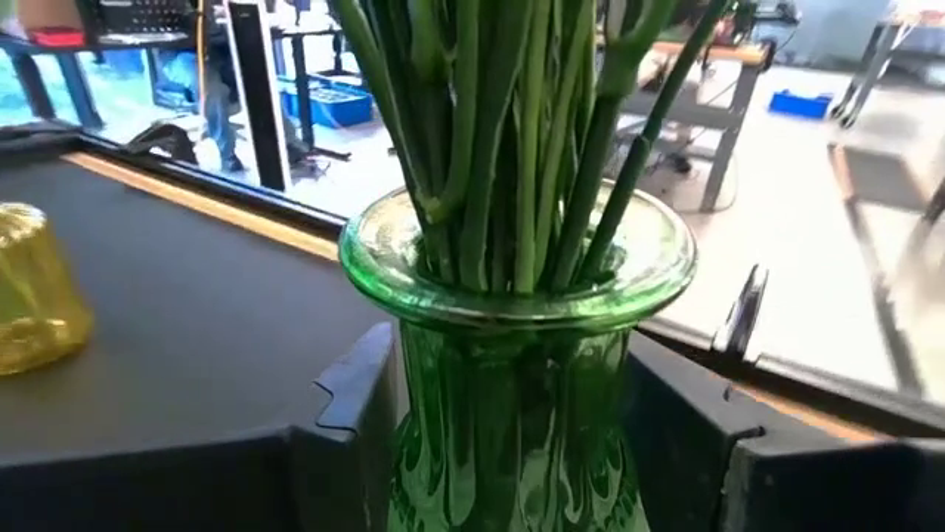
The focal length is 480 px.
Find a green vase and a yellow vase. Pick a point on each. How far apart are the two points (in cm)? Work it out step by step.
Green vase: pixel (513, 460), depth: about 8.1 cm
Yellow vase: pixel (45, 311), depth: about 25.8 cm
Gap across the image: about 24.1 cm
Depth gap = 25.8 - 8.1 = 17.7 cm
Straight-line distance = sqrt(gap across the image^2 + depth gap^2) = sqrt(24.1^2 + 17.7^2) = 29.9 cm
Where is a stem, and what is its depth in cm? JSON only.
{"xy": [631, 170], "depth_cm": 8.0}
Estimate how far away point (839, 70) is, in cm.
432.8
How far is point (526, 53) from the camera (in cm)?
6.7
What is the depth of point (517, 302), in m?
0.075
